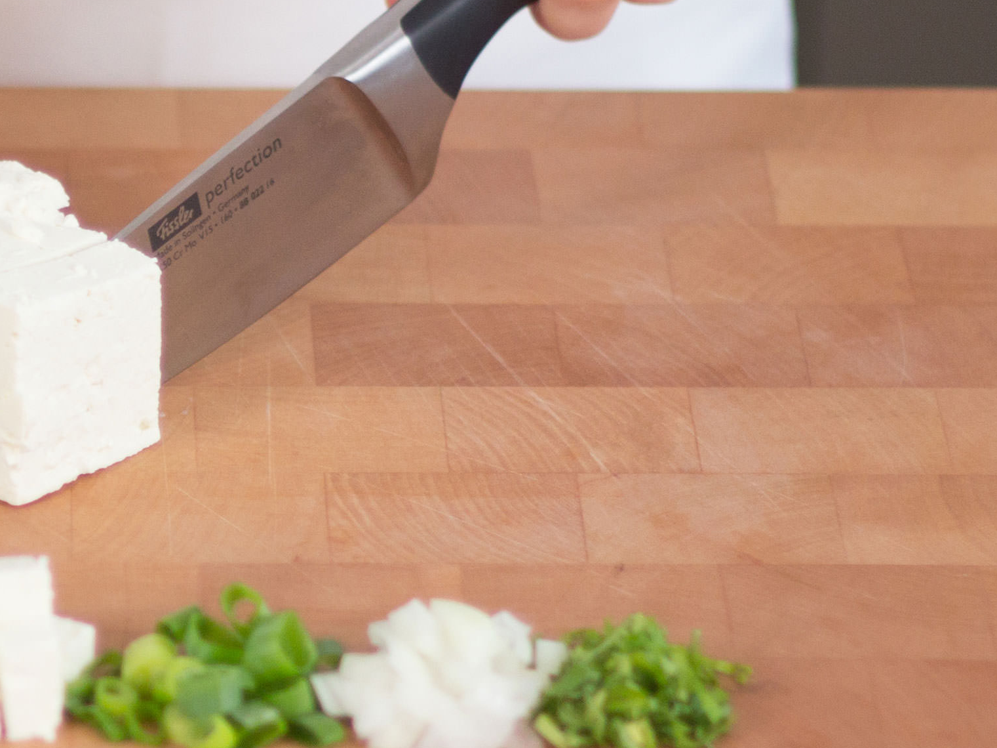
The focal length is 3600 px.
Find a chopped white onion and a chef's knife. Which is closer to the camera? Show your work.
Chopped white onion: at (444, 686), depth ≈ 80.6 cm
Chef's knife: at (298, 172), depth ≈ 92.7 cm
Compare the depths: 80.6 < 92.7
Closer: chopped white onion
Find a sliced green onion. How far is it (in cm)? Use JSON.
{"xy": [212, 682], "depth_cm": 79.8}
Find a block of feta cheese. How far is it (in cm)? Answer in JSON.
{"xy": [6, 331], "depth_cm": 85.7}
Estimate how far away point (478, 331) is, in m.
0.95
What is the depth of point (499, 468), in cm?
89.3
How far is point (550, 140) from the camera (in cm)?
103.4
